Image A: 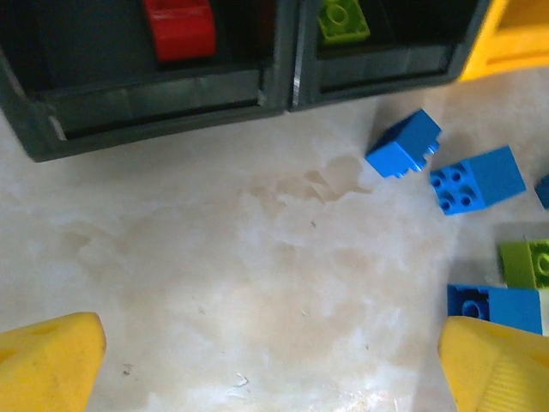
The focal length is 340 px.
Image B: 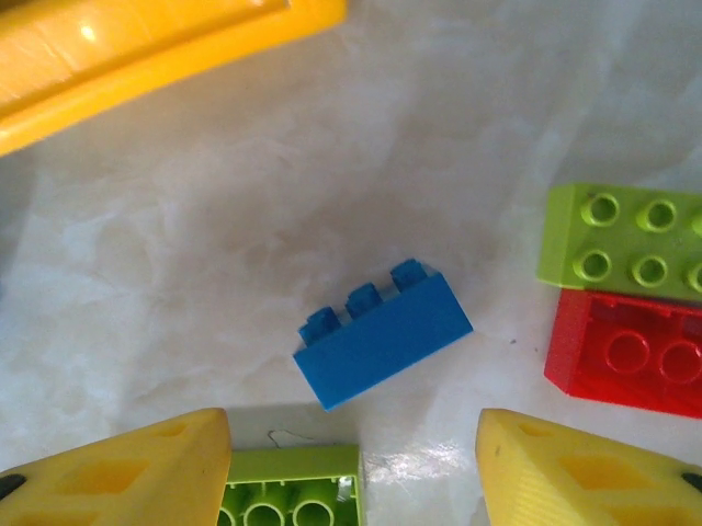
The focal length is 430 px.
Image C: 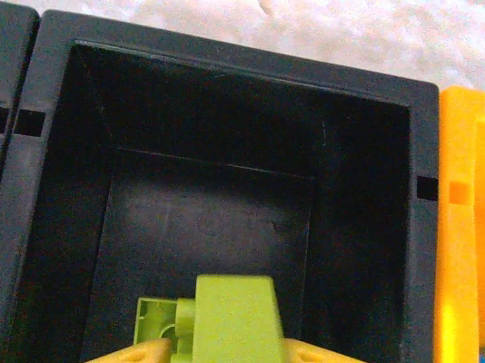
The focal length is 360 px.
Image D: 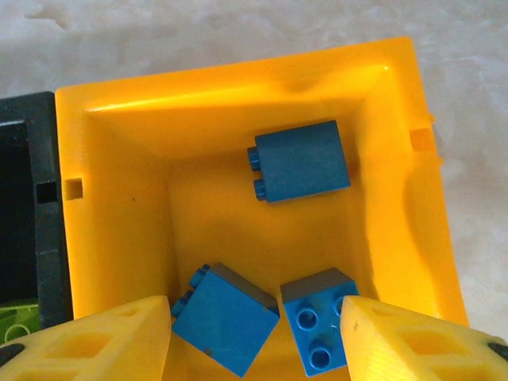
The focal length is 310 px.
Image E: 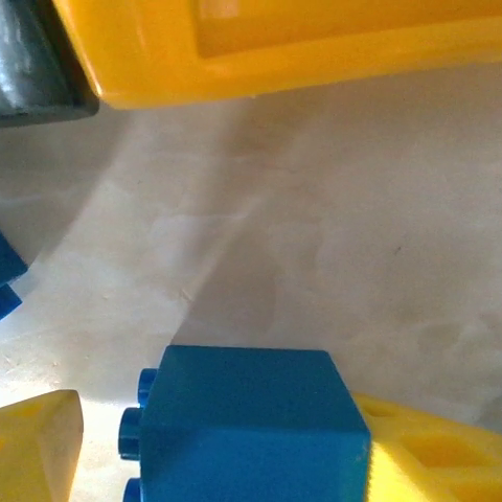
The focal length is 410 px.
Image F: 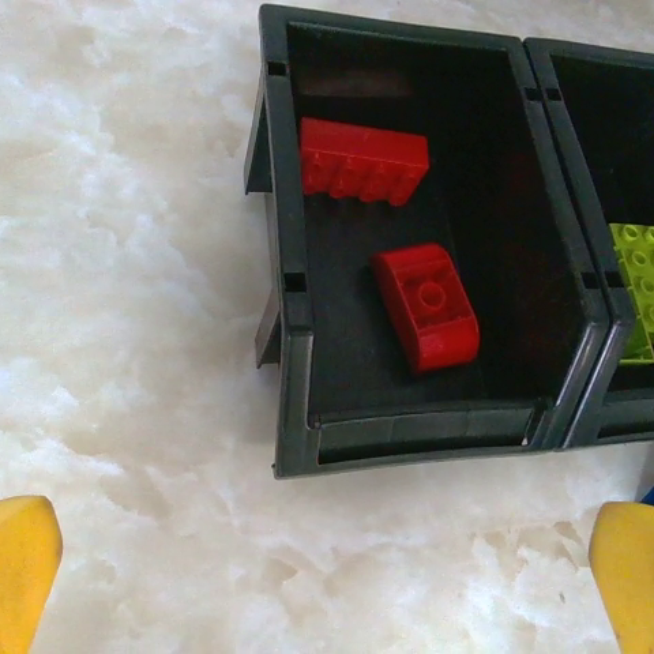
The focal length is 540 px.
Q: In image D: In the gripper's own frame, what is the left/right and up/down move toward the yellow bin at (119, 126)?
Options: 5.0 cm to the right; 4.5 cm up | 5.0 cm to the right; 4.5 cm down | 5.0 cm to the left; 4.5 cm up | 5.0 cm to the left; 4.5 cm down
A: 5.0 cm to the left; 4.5 cm up
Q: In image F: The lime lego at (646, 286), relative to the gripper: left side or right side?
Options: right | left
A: right
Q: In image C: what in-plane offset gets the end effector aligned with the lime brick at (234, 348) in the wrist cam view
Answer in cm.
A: 0.2 cm to the right; 1.6 cm up
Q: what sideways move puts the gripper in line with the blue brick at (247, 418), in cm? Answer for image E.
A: 0.7 cm to the right
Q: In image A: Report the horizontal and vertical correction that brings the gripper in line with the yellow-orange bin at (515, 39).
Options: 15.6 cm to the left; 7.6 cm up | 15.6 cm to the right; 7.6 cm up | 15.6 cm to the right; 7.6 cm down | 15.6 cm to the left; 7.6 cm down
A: 15.6 cm to the right; 7.6 cm up
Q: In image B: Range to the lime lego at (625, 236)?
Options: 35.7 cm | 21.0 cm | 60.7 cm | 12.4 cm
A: 12.4 cm
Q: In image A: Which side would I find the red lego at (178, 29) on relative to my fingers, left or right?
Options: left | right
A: left
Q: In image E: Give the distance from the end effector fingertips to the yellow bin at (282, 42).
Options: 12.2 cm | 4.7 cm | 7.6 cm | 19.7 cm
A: 7.6 cm
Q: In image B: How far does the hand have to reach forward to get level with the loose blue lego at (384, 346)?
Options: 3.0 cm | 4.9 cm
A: 3.0 cm
